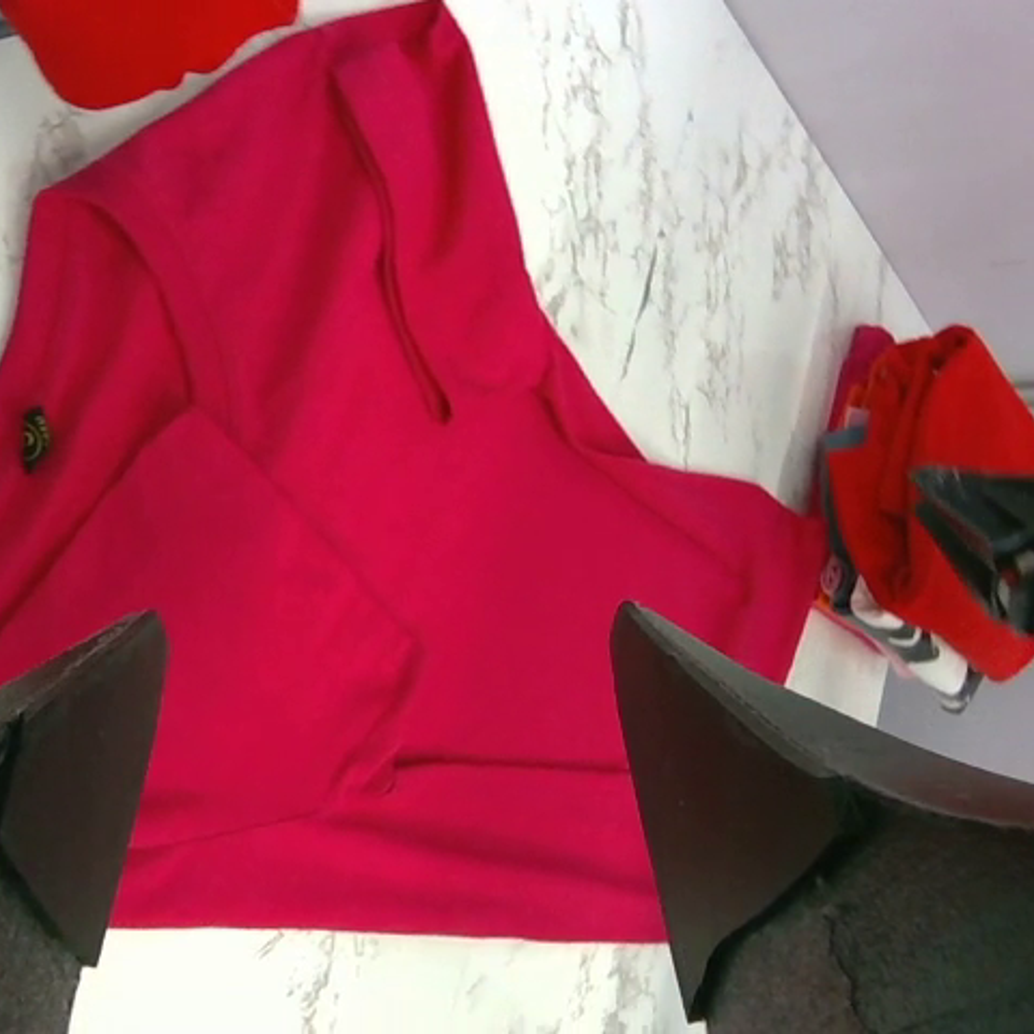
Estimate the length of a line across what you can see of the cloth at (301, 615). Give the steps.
Physical size ≈ 34.7 cm
Opposite edges: (156, 925), (503, 188)
Size in the image = √((503 − 156)² + (925 − 188)²) = 815 px
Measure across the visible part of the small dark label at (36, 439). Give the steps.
Physical size ≈ 1.8 cm
Opposite edges: (36, 408), (36, 464)
Size in the image = 464 − 408 = 56 px
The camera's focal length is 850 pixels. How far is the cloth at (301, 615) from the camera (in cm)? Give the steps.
Distance from the camera = focal length × physical size / size in the image = 850 × 34.7 / 815 = 36.2 cm
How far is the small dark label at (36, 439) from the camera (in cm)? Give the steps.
Distance from the camera = focal length × physical size / size in the image = 850 × 1.8 / 56 = 27.3 cm
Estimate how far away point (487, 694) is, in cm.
43.8
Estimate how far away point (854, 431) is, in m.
0.639
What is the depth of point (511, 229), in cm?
39.8
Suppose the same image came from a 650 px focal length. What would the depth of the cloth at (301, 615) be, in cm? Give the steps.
Distance from the camera = focal length × physical size / size in the image = 650 × 34.7 / 815 = 27.7 cm
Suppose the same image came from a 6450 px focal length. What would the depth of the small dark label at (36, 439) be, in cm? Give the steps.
Distance from the camera = focal length × physical size / size in the image = 6450 × 1.8 / 56 = 207.3 cm
